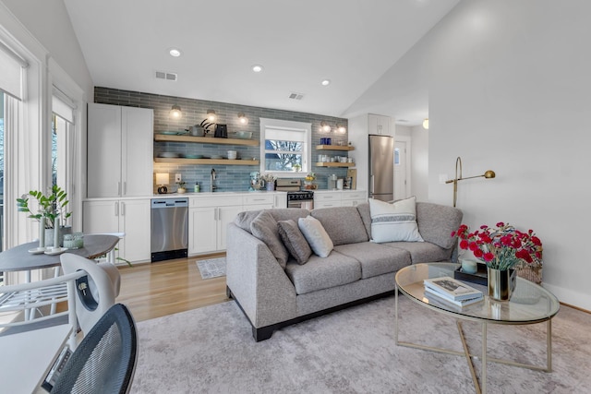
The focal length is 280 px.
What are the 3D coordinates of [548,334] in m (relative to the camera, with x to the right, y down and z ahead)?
(1.49, 0.81, 1.67)

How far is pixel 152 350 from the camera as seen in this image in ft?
6.33

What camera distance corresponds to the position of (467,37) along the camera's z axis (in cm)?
343

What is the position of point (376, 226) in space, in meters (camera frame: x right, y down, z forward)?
(0.90, 0.33, 3.16)

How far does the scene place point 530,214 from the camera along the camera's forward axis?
2928 millimetres

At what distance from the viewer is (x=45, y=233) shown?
177 centimetres

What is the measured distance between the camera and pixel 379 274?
258 centimetres

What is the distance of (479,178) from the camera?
336 cm

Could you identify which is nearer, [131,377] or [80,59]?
[131,377]

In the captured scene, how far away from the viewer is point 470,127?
3443 millimetres

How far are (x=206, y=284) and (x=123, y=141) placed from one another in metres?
2.33

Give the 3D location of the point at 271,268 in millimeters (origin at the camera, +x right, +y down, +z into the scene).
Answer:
(-179, 526, 2068)

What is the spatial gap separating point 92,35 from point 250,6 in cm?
181

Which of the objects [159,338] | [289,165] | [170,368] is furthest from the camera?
[289,165]

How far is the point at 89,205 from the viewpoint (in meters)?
3.57

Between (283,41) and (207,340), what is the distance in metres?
3.49

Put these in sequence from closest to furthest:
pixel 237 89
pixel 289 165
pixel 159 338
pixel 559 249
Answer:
pixel 159 338 → pixel 559 249 → pixel 237 89 → pixel 289 165

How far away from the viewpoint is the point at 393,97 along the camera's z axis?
5023mm

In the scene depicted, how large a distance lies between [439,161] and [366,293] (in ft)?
7.53

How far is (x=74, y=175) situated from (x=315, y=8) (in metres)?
3.46

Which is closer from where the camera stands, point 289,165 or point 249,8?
point 249,8

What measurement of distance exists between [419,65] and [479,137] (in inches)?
60.8

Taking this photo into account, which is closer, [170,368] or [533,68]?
[170,368]
